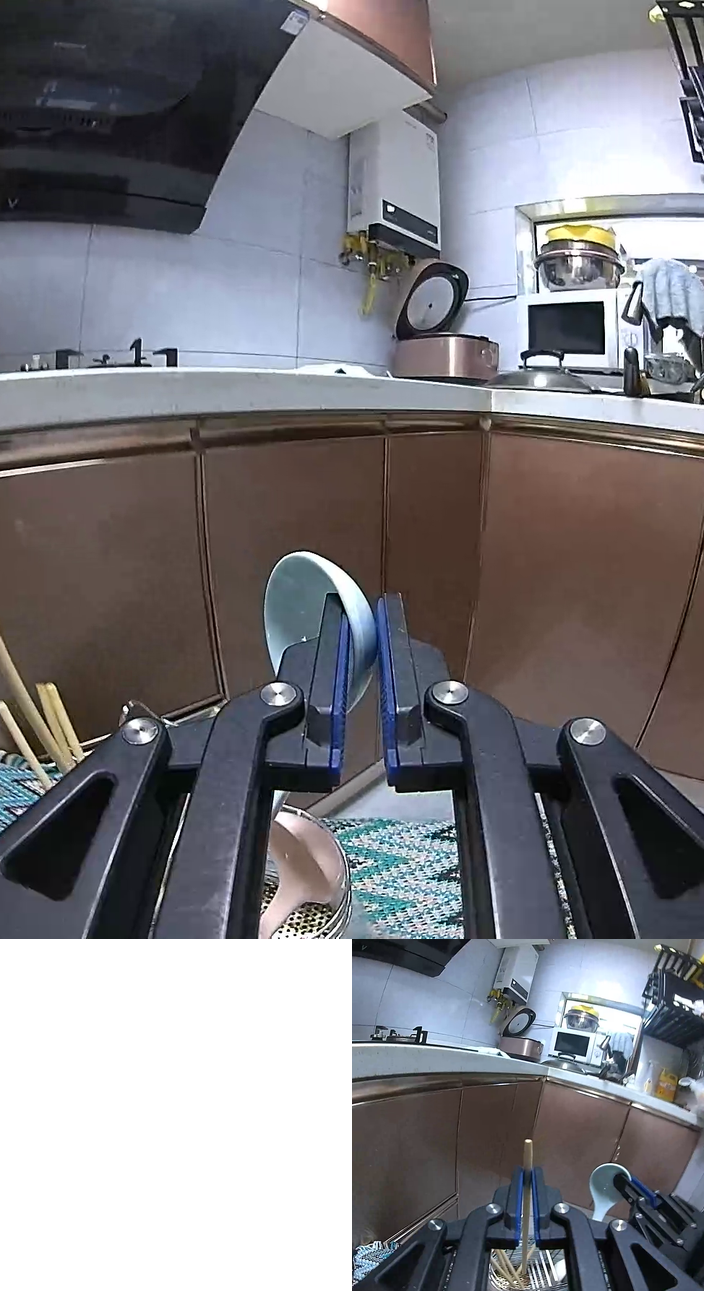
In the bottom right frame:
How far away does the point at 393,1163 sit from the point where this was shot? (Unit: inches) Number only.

10

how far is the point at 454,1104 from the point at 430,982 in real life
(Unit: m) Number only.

0.78

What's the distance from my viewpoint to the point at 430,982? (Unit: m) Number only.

0.67

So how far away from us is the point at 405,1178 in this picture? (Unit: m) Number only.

0.29

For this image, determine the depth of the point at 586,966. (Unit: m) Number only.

1.19

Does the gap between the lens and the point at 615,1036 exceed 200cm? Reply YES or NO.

NO.

